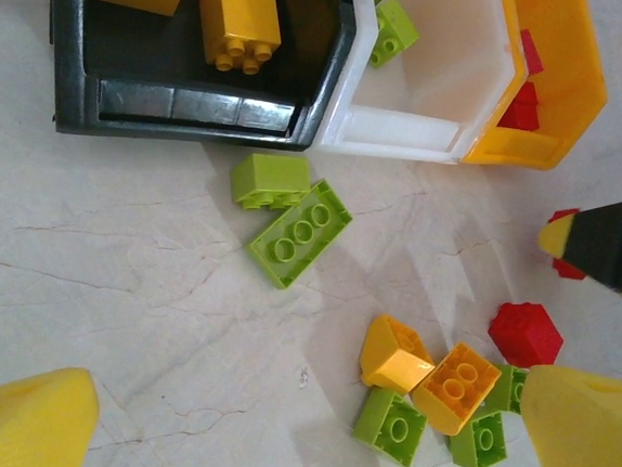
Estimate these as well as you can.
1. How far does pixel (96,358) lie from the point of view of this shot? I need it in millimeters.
188 mm
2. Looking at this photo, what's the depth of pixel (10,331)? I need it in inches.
6.8 in
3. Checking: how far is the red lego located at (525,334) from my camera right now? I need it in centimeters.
30.4 cm
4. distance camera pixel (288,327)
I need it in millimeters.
240 mm
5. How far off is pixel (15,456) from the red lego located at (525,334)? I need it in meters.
0.311 m
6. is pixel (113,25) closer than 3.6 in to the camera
No
